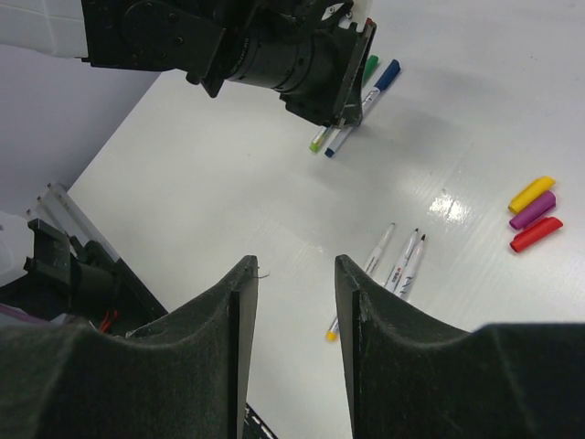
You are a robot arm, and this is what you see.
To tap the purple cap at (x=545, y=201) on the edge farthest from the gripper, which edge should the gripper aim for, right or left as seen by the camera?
right
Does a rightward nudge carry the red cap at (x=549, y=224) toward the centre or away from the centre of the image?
away from the centre
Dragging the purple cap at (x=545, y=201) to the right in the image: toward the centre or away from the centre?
away from the centre
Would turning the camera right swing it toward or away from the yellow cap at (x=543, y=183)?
toward
